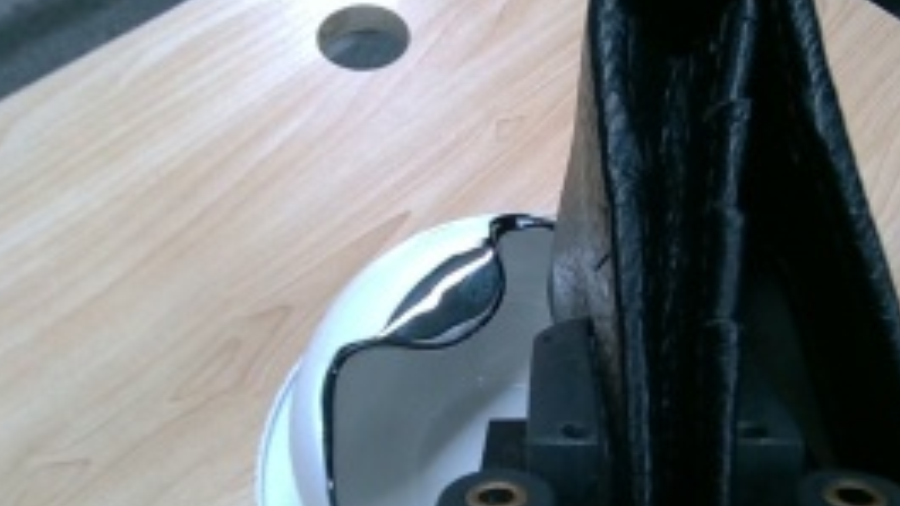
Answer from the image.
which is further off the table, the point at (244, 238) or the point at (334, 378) The point at (334, 378) is higher.
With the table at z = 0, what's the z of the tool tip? The tips are 19.4 cm up.
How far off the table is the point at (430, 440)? Its height is 2.0 cm.
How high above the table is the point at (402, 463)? It's 2.6 cm up.
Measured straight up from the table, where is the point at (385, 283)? It's 11.4 cm up.
